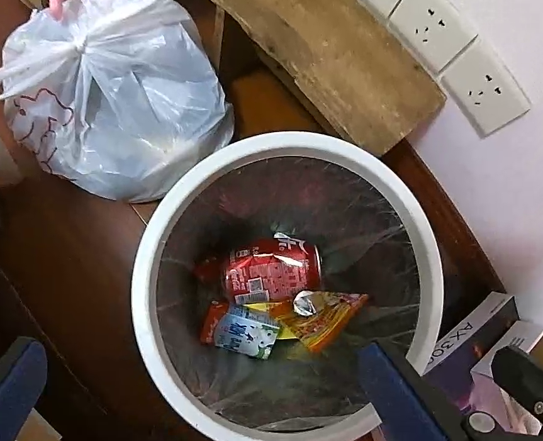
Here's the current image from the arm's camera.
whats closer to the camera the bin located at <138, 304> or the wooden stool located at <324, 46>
the bin
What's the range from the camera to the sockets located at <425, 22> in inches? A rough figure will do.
15 in
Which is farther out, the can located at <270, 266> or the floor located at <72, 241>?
the floor
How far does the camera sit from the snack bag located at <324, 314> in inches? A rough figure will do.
17 in
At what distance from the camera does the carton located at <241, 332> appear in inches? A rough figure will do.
17 in
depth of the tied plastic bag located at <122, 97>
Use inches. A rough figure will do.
18 in
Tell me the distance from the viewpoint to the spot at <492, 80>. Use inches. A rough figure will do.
14 in
